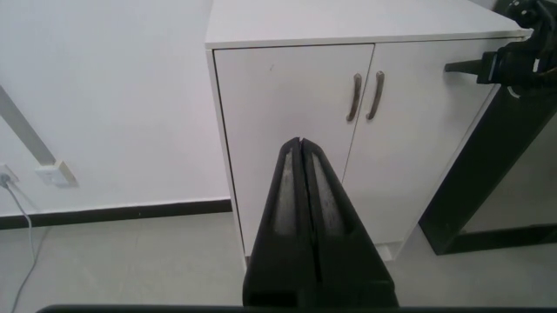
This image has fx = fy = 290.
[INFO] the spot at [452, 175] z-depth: 0.840 meters.
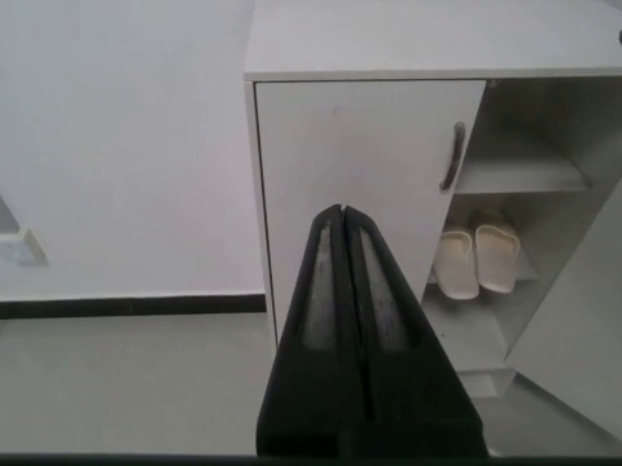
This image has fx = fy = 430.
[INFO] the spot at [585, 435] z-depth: 0.922 meters.
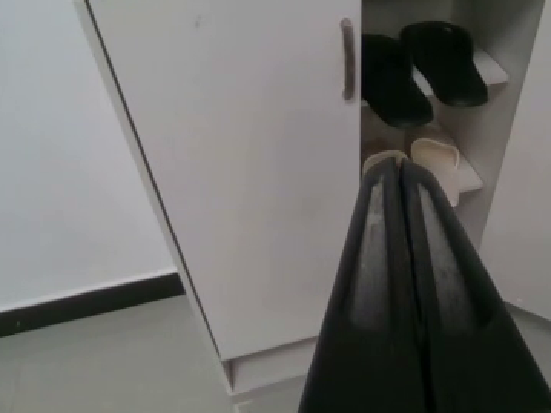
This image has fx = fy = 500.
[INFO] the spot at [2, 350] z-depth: 1.086 meters.
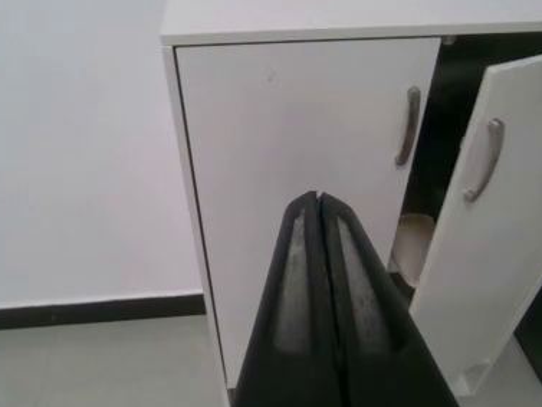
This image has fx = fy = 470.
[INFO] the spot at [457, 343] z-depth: 0.748 meters.
